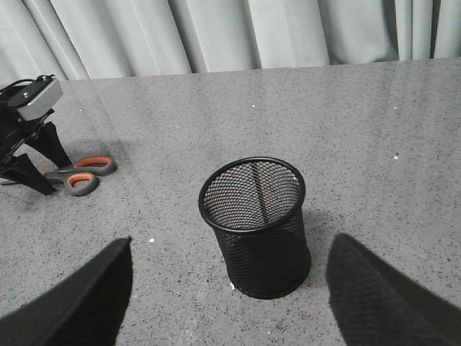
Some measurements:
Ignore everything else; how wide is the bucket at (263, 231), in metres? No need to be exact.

around 0.08 metres

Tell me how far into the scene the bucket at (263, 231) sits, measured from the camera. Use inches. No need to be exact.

around 10 inches

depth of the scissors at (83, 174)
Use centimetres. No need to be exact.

around 51 centimetres

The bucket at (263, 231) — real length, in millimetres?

around 126 millimetres

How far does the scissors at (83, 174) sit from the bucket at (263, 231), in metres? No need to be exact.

around 0.35 metres

